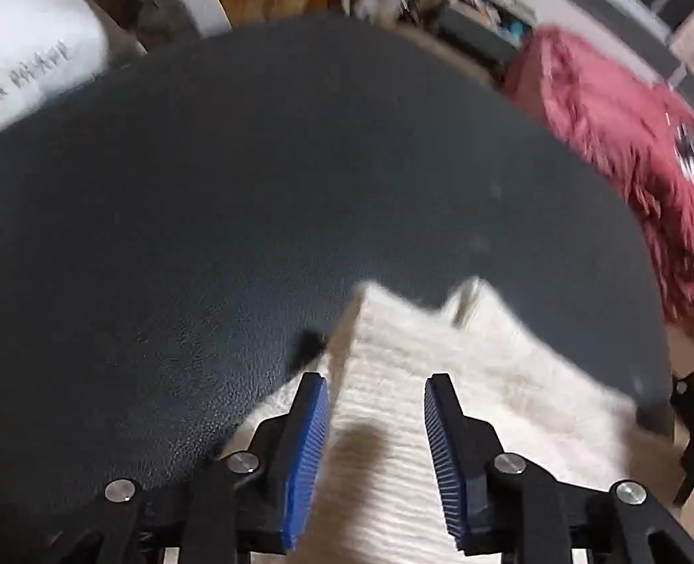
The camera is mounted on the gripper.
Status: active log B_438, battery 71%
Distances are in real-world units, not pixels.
How far apart, point to point, are the point at (239, 32) and the point at (537, 231)? A rough figure will do. Say it as you would aloud.
Answer: thirty-five centimetres
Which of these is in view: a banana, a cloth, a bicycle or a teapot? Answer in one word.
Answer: Cloth
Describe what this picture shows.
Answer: A gripper with two jaws is held over a cream-coloured cloth on a dark, rounded surface, with a wrinkled red fabric item in the background.
Does the red cover at (651, 156) fall at a range of less than 200 centimetres from the camera?
Answer: yes
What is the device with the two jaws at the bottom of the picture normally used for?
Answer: It is used for gripping and picking up objects.
Say how far the red cover at (651, 156) is from the round black table at (182, 243). A rough figure will do. Say it as you would aloud.
Answer: ninety-eight centimetres
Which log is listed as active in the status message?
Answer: Log B_438
